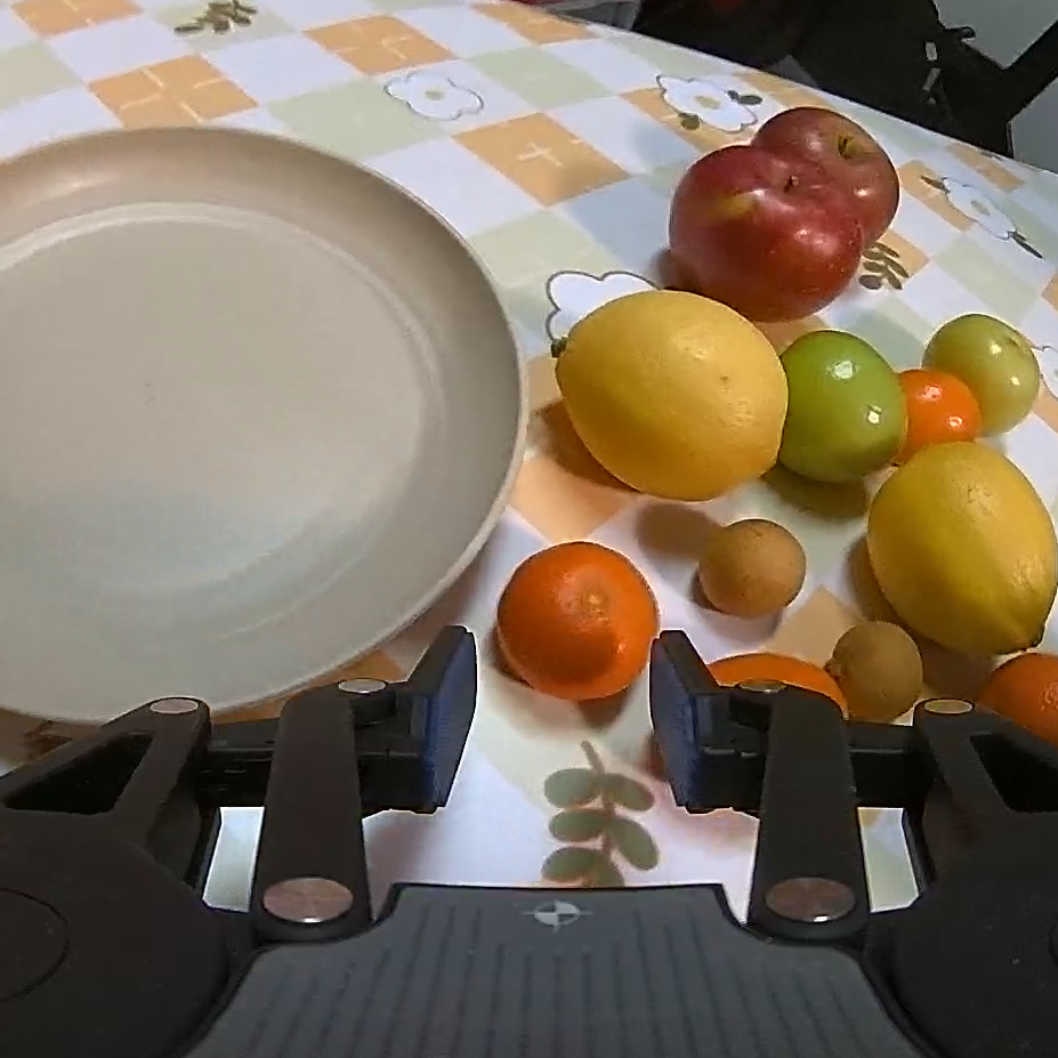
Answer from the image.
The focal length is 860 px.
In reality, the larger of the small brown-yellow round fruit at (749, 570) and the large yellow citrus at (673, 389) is the large yellow citrus.
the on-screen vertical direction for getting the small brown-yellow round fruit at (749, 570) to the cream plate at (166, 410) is up
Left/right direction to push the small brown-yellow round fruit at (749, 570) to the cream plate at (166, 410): left.
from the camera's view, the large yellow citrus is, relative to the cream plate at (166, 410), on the right.
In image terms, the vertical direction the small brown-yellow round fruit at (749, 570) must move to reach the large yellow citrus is up.
